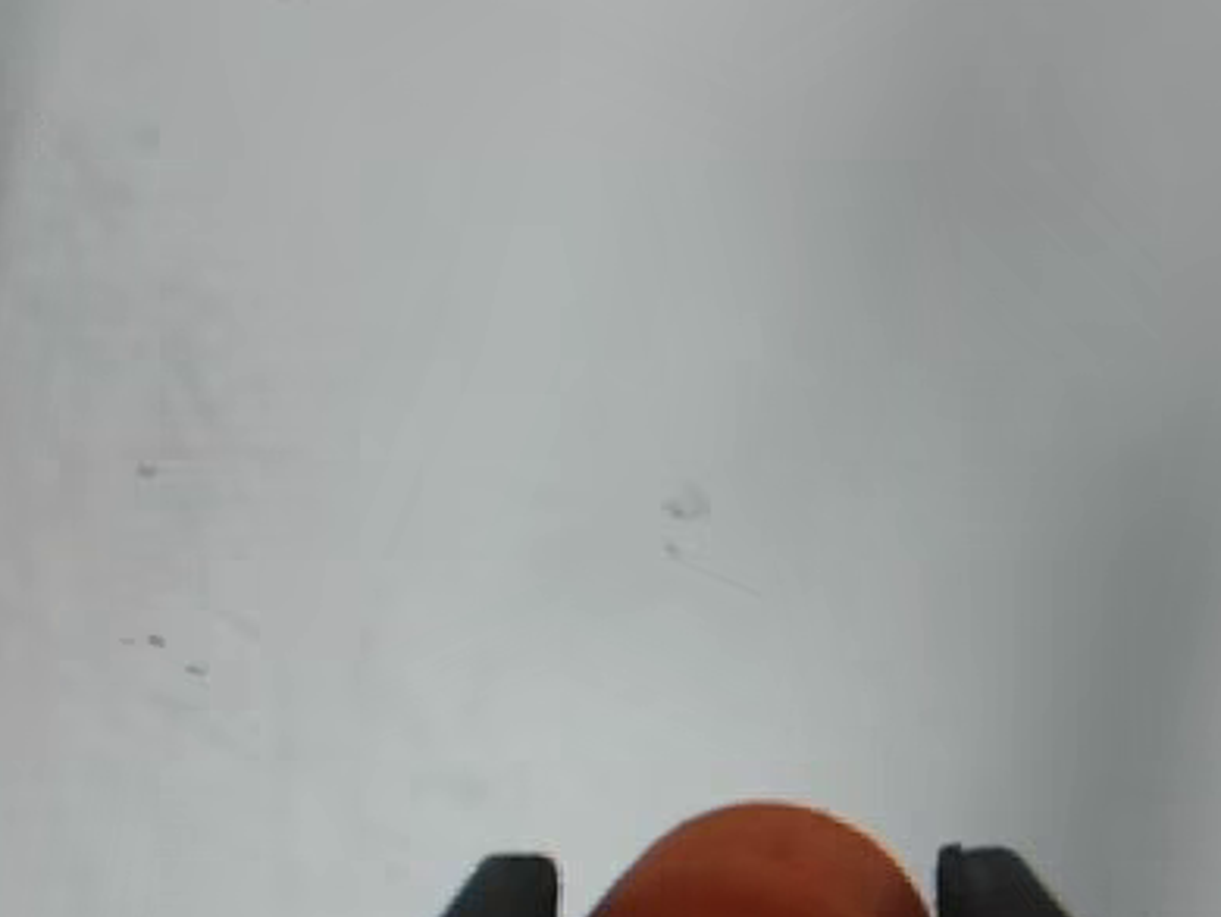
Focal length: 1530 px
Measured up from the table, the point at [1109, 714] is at 0 millimeters.
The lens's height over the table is 317 millimeters.
